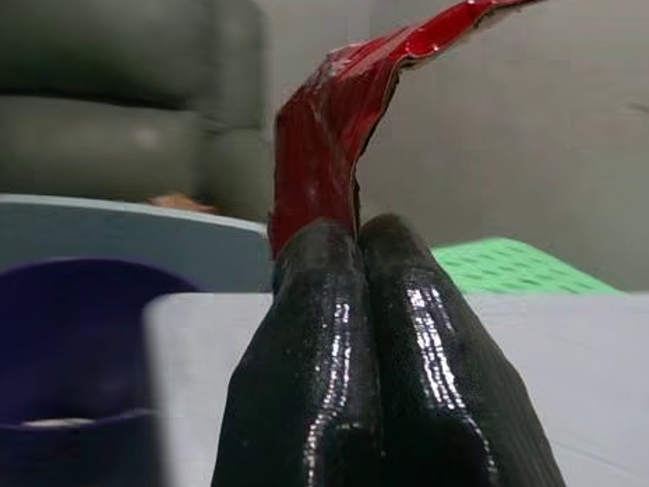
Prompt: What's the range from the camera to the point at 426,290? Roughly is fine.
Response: I'd estimate 7 cm.

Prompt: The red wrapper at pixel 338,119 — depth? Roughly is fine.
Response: Somewhere near 12 cm.

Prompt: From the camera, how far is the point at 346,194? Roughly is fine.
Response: Close to 11 cm.

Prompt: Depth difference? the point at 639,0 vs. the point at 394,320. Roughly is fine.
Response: I'd say 82 cm.

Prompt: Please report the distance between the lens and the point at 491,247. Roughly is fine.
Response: Approximately 90 cm.

